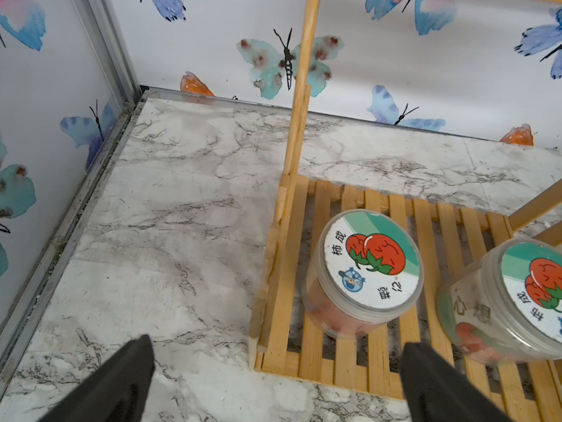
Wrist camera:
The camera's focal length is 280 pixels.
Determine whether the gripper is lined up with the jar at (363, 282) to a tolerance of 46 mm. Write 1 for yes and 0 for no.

0

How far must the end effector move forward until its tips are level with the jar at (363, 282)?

Close to 94 mm.

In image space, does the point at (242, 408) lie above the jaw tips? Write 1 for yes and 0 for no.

0.

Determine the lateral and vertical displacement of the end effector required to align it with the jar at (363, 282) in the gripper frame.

Go 63 mm right and 59 mm down.

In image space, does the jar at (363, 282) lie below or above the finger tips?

In the frame, the jar at (363, 282) is above the finger tips.

